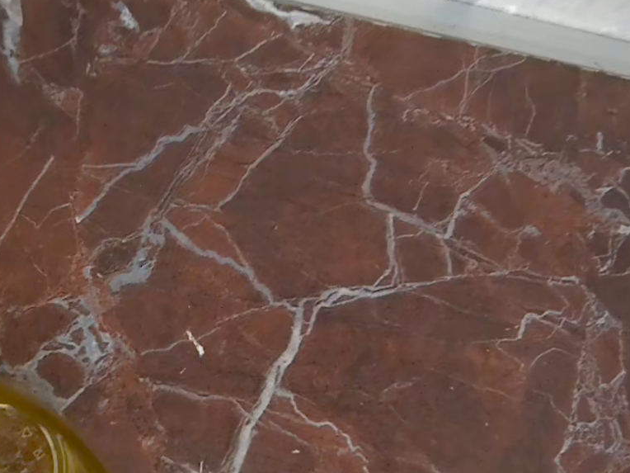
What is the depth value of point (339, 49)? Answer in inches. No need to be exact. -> 12
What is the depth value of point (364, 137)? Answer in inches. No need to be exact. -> 12
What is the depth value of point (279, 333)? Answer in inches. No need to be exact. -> 10
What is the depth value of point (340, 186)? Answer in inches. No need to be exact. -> 11
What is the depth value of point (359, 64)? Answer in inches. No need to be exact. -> 12
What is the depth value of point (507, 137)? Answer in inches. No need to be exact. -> 13
